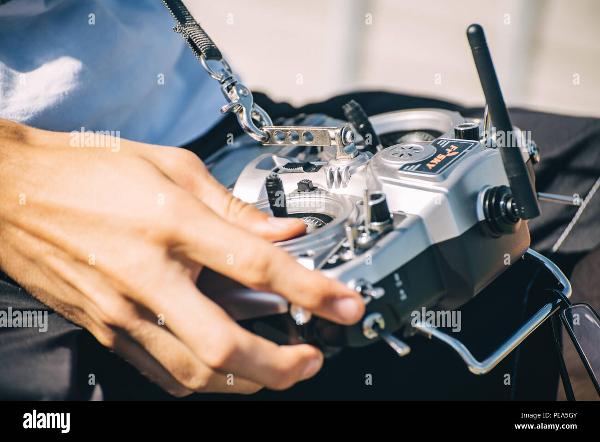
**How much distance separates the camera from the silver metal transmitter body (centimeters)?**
28.2

